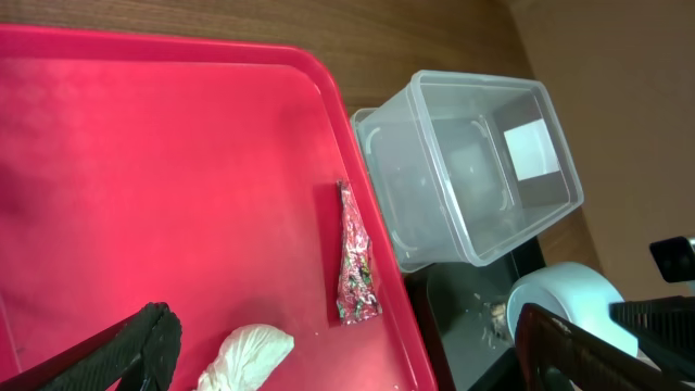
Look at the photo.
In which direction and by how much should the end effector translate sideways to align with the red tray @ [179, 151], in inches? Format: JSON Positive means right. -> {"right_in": -5.0}
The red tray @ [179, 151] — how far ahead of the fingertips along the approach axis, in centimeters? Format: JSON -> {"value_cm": 18.5}
